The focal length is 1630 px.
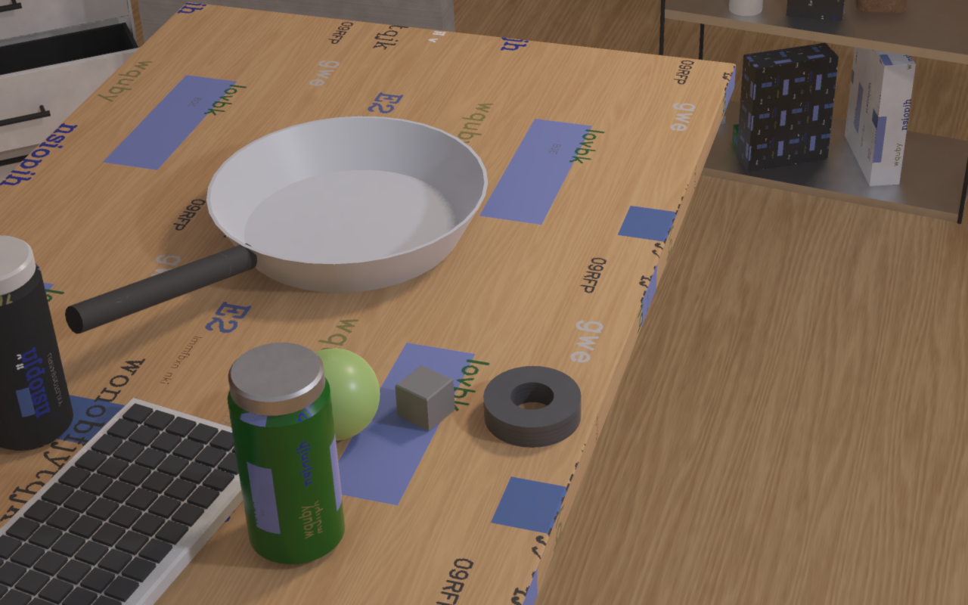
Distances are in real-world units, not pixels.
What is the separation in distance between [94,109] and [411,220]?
39.2cm

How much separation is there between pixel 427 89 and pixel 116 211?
0.35 m

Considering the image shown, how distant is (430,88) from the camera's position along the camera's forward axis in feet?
5.34

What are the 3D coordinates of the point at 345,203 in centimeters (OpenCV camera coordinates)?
(-12.3, -8.8, 145.0)

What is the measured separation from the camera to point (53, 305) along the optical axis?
1.34 metres

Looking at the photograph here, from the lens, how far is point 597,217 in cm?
142.6

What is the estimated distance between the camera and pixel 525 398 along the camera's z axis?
3.997ft

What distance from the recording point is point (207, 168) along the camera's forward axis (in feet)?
4.97

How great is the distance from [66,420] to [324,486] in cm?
25.0

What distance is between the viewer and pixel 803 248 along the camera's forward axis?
2.92 m

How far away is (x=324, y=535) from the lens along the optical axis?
1.08 meters

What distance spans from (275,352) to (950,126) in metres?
2.48

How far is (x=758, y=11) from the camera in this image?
2.94 m

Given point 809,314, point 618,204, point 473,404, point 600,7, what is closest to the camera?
point 473,404

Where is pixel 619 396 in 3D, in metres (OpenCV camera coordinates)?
(0.215, 0.149, 2.593)

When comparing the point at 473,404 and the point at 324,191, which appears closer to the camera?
the point at 473,404

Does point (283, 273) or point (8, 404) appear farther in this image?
point (283, 273)
